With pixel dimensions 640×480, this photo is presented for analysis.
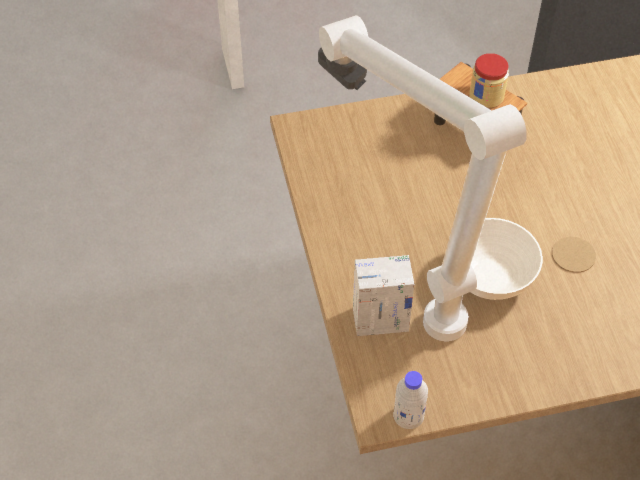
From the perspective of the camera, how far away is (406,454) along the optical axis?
279.0 cm

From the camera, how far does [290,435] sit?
282.2cm

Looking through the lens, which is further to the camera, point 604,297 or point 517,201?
point 517,201

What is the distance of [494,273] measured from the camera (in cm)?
225.5

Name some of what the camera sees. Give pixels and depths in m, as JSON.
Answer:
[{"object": "bottle", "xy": [410, 401], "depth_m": 1.976}, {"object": "coaster", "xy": [574, 254], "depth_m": 2.283}]

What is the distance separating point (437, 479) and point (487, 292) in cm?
77.5

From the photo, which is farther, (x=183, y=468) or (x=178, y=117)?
(x=178, y=117)

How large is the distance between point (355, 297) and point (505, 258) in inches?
13.57

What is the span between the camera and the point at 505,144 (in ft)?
5.464

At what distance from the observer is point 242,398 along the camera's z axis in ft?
9.463

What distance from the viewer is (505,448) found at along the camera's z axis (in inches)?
110.23

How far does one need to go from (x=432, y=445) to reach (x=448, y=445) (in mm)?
40

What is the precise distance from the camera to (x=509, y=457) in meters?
2.785

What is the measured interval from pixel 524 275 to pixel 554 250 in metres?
0.102

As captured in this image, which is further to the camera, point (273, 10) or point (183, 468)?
point (273, 10)

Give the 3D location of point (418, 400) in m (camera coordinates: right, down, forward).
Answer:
(0.172, 0.281, 1.976)

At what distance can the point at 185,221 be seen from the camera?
322.8 cm

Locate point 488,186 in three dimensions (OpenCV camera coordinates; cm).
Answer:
(26.4, -8.4, 176.8)
